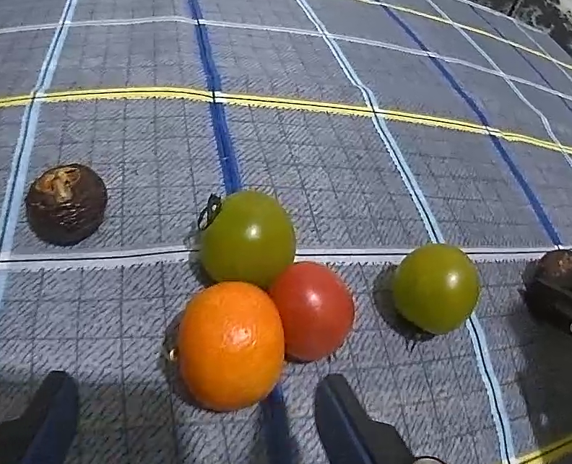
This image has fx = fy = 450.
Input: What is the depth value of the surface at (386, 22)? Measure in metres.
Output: The camera is 0.404m from the surface at (386, 22).
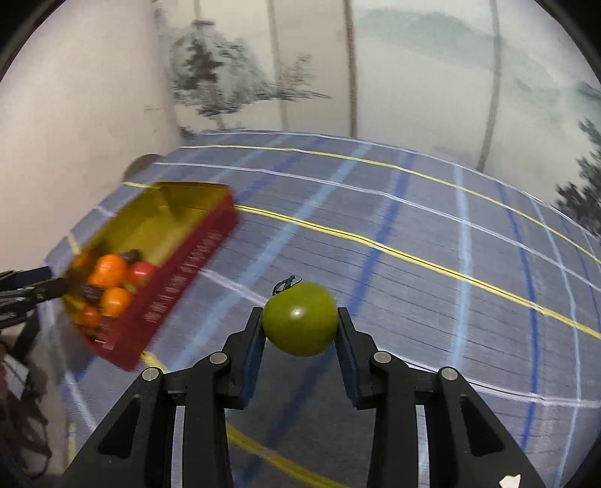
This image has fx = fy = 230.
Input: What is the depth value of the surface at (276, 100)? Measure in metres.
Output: The camera is 1.019m from the surface at (276, 100).
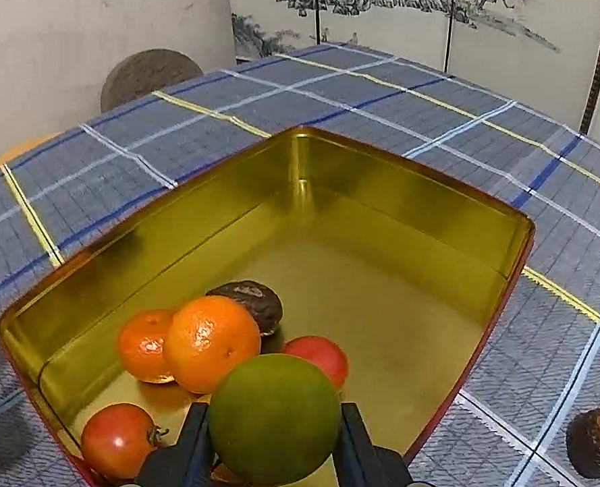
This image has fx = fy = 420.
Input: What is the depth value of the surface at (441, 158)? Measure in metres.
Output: The camera is 0.360m from the surface at (441, 158).
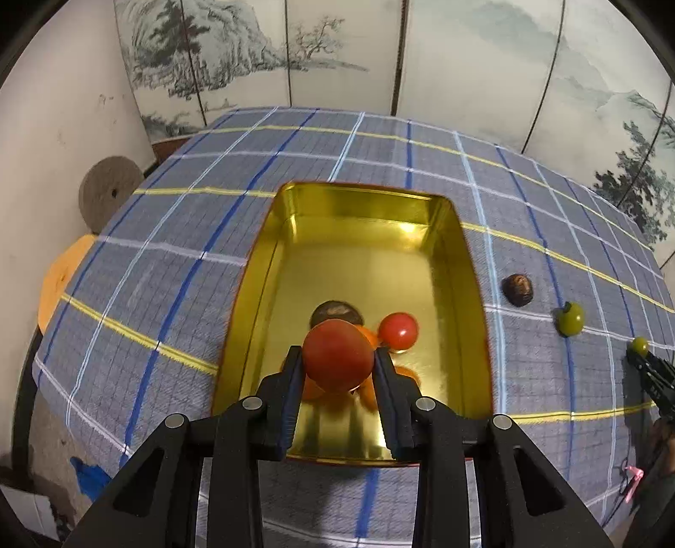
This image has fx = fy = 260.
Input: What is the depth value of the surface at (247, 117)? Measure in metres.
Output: The camera is 0.501m from the surface at (247, 117).
